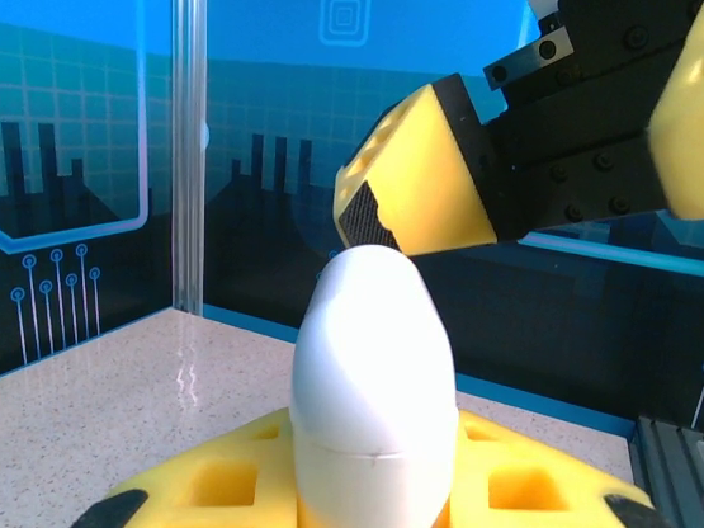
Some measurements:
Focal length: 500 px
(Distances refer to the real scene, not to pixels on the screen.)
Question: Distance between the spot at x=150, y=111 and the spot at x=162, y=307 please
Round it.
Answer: 33 centimeters

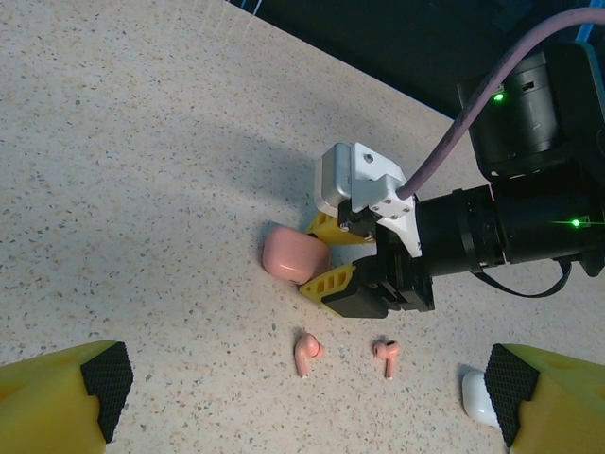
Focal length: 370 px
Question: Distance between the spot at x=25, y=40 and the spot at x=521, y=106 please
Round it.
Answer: 36 centimeters

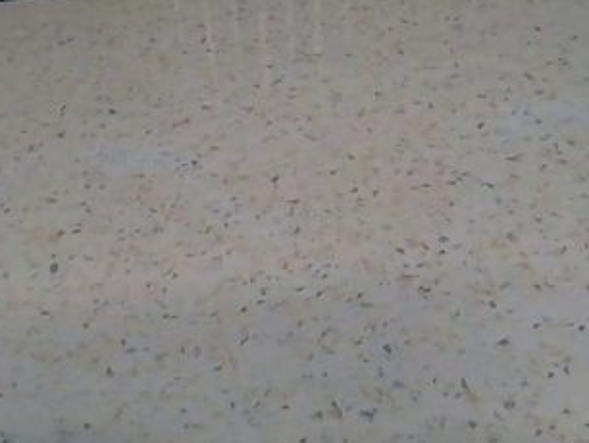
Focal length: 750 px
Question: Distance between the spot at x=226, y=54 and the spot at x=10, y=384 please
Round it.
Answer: 22 centimeters

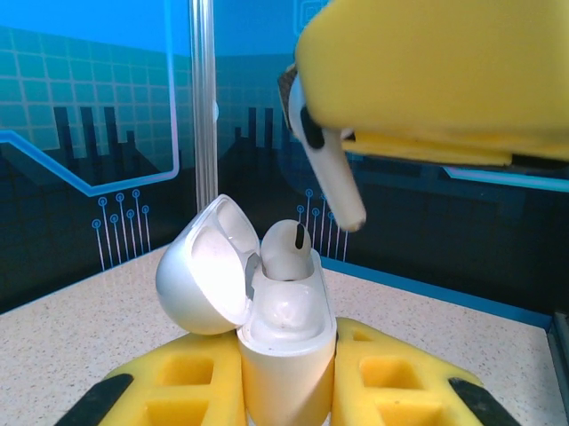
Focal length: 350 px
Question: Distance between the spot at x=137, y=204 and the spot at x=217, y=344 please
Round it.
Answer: 71 centimeters

